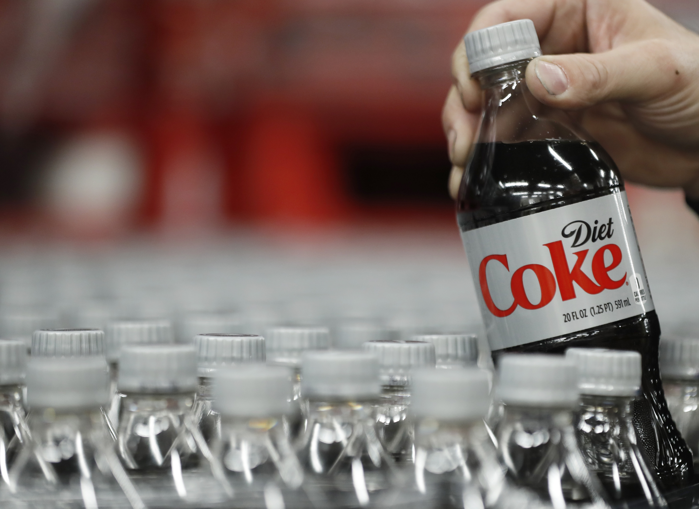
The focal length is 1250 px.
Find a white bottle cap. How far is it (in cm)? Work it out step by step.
Location: (67, 382)
Opposite edges: (26, 382), (108, 382)
Apparent size = 108 - 26 = 82 px
True size: about 2.9 cm
Distance from the camera = focal length * true size / apparent size = 1250 * 2.9 / 82 = 44.2 cm
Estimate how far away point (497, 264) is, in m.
0.510
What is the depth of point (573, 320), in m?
0.496
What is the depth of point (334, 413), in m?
0.470
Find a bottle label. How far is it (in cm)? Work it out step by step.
Location: (558, 271)
Opposite edges: (477, 292), (639, 252)
Apparent size = sqrt((639 - 477)^2 + (292 - 252)^2) = 167 px
True size: about 6.7 cm
Distance from the camera = focal length * true size / apparent size = 1250 * 6.7 / 167 = 50.1 cm
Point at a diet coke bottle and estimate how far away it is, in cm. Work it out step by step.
Location: (555, 236)
Opposite edges: (471, 33), (667, 488)
Apparent size = sqrt((667 - 471)^2 + (488 - 33)^2) = 495 px
True size: about 20.3 cm
Distance from the camera = focal length * true size / apparent size = 1250 * 20.3 / 495 = 51.3 cm
